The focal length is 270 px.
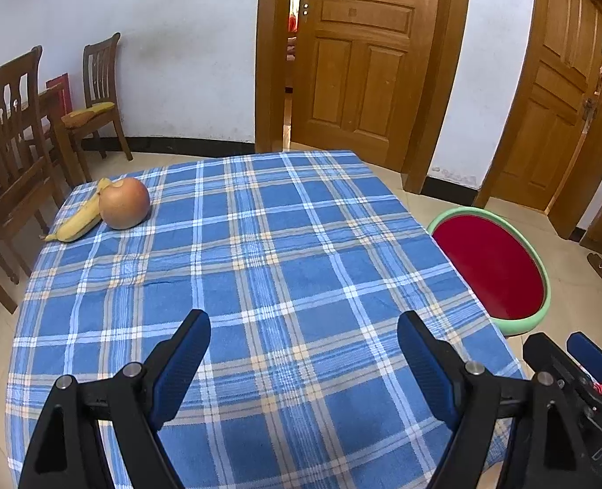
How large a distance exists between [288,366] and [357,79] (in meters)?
1.578

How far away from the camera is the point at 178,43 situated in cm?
108.8

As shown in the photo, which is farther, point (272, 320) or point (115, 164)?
point (115, 164)

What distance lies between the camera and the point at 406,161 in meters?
1.473

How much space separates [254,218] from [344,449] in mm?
279

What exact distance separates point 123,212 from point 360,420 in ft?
1.108

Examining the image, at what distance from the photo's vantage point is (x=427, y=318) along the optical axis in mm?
251

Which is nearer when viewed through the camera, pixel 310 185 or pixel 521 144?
pixel 310 185

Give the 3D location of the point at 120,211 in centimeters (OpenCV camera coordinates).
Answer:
(-22.4, -3.9, 28.2)

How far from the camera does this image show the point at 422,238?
34.0 centimetres

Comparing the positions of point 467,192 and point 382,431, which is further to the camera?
point 467,192

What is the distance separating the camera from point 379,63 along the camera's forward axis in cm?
122.2

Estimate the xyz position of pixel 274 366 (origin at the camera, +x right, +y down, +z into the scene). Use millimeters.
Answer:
(-22, 102, 212)

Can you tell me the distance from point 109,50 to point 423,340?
1.934 meters

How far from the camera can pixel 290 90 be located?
1693 millimetres

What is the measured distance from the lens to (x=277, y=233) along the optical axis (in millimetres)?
328

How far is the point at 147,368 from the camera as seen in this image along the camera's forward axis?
0.233 ft

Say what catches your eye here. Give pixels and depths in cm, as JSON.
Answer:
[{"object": "banana", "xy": [77, 224], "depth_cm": 27.9}, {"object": "counter", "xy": [265, 257], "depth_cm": 29.8}, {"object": "apple", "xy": [125, 203], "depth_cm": 28.3}]
